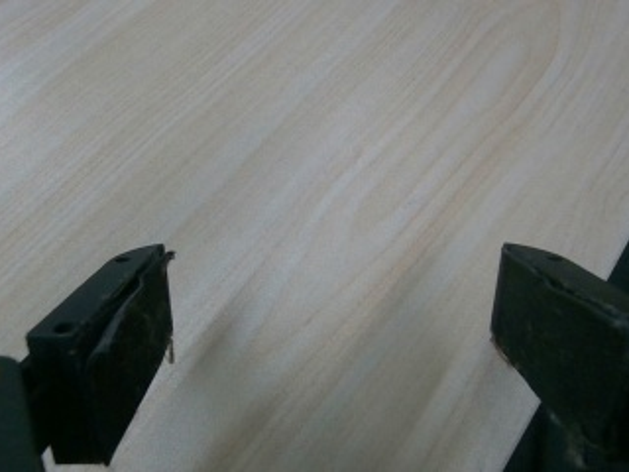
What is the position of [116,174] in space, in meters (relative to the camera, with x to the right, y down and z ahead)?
(-0.066, -0.021, 0.139)

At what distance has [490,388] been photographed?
0.116 meters

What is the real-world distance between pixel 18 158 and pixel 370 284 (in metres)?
0.125

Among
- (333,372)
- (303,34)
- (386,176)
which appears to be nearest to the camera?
(333,372)

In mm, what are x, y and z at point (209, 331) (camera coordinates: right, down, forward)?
(-30, 27, 121)

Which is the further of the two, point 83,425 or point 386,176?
point 386,176

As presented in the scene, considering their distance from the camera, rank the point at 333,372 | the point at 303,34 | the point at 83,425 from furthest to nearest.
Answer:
the point at 303,34
the point at 333,372
the point at 83,425

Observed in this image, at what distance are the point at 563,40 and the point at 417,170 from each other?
0.268 feet

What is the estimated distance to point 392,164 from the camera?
0.141 meters

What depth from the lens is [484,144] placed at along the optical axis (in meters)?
0.145

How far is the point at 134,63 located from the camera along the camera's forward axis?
0.514 feet

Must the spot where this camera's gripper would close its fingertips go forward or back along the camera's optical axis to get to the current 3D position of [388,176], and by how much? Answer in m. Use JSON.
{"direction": "forward", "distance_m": 0.026}

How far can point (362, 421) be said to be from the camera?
112 mm

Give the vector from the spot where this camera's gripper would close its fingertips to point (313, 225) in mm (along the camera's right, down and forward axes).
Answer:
(-6, -11, 19)

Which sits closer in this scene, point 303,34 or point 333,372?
point 333,372

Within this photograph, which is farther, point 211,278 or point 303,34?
point 303,34

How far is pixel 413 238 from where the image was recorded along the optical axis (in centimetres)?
13.2

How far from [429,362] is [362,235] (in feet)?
0.136

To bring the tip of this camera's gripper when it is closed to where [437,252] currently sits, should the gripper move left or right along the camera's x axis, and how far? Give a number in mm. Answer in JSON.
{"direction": "right", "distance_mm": 32}

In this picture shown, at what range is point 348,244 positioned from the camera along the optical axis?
0.131 metres

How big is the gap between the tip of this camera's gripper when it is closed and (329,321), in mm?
19

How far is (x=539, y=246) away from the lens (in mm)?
132

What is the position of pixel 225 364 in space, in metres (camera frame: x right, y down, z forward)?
(-0.025, 0.036, 0.117)

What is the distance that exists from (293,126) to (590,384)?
0.111 meters

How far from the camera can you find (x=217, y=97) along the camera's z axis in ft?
0.496

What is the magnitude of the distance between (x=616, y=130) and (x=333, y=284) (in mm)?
111
